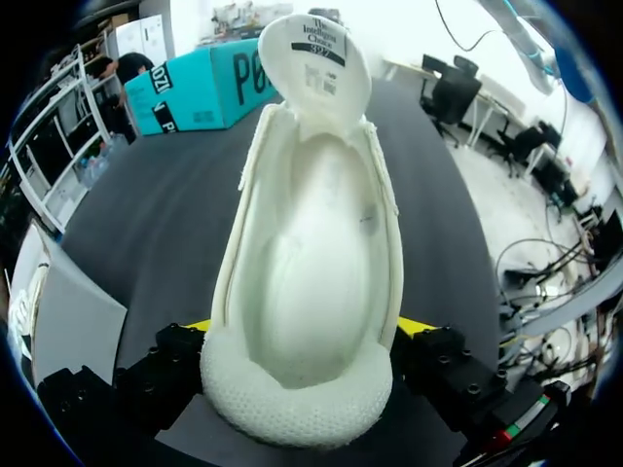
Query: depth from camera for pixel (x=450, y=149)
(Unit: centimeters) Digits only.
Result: 177.8
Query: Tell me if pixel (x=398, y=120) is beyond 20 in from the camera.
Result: No.
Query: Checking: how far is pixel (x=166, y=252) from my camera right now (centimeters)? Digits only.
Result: 16.7
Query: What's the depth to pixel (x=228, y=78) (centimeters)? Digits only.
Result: 23.6
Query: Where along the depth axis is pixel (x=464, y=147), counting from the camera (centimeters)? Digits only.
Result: 187.8
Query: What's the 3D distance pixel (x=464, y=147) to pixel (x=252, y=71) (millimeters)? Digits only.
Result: 2713
